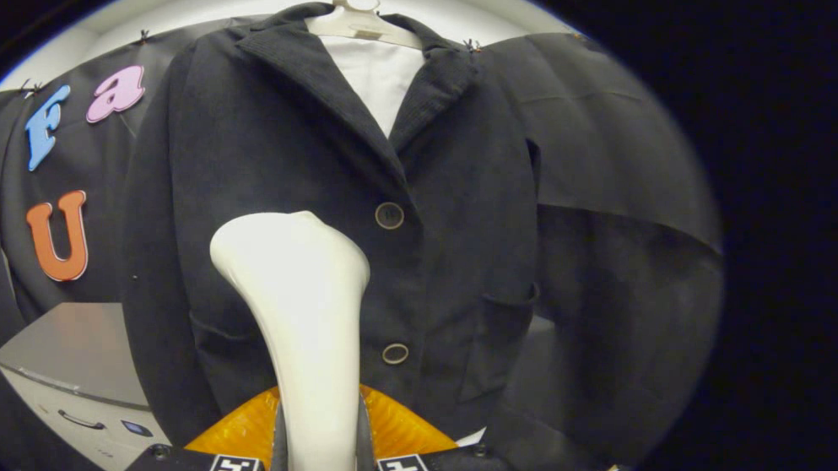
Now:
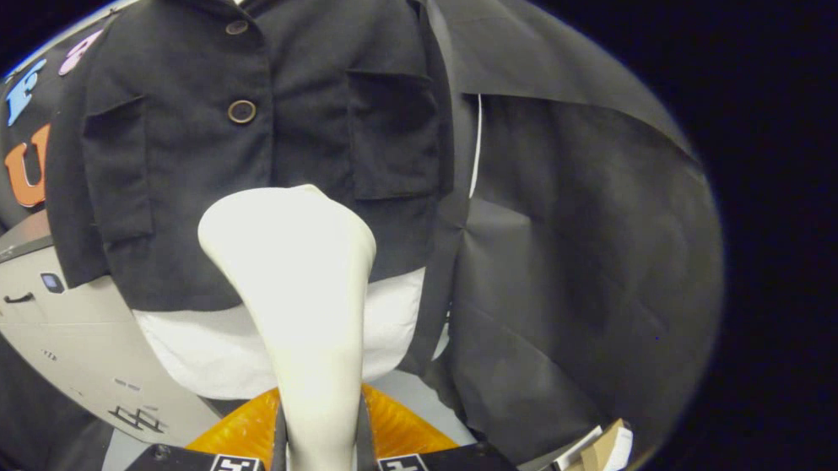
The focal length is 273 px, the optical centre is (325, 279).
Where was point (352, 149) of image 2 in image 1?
[470, 366]
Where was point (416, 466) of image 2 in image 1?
on the gripper
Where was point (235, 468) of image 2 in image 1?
on the gripper
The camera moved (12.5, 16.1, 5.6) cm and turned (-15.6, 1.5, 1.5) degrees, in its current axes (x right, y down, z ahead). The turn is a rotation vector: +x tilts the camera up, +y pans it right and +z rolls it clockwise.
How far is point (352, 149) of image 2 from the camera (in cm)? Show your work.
In image 1: (470, 366)
Lens distortion: too large to triangulate
Depth ≈ 21.2 cm
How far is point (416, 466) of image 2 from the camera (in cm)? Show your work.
In image 1: it moves with the camera, so can't triangulate
Depth ≈ 6.2 cm
